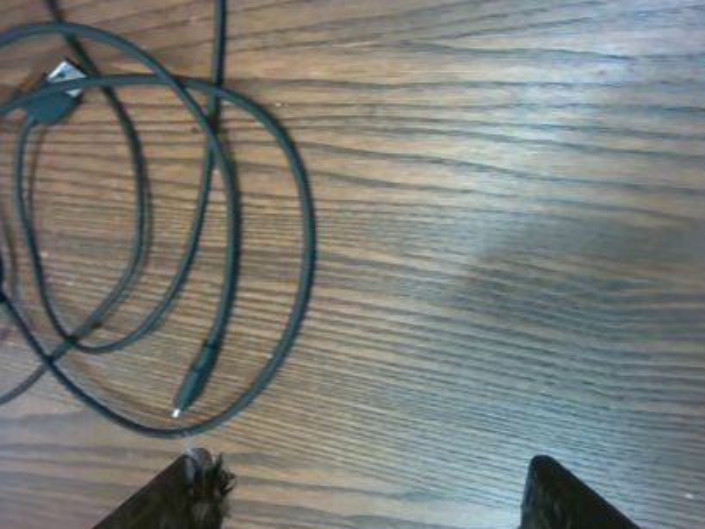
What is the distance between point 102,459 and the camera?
0.29 metres

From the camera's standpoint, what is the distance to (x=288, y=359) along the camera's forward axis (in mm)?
228

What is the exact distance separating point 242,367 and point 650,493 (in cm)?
16.1

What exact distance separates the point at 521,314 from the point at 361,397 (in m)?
0.07

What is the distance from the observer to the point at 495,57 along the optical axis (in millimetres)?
170

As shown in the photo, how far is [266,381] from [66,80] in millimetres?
152

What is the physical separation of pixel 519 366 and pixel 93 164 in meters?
0.20

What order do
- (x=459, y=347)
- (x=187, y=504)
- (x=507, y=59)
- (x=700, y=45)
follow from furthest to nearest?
1. (x=459, y=347)
2. (x=507, y=59)
3. (x=700, y=45)
4. (x=187, y=504)

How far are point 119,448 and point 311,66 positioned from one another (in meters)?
0.21

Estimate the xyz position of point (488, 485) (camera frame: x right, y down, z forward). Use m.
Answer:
(0.050, 0.081, 0.201)

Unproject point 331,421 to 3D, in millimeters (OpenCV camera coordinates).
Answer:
(-8, 63, 225)

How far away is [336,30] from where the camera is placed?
0.622 ft

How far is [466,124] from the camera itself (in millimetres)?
178

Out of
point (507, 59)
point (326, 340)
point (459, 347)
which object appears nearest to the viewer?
point (507, 59)

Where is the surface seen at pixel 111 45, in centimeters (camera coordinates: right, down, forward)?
(-9.7, -8.8, 23.2)

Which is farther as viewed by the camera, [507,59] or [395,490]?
[395,490]

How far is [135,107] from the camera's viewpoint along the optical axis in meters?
0.23

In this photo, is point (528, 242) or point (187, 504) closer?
point (187, 504)

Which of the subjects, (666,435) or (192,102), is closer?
(666,435)

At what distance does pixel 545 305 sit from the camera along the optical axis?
0.18 metres

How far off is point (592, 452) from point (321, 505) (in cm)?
11.5

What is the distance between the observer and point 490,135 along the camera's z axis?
0.575 ft

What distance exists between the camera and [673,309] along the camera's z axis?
163 millimetres
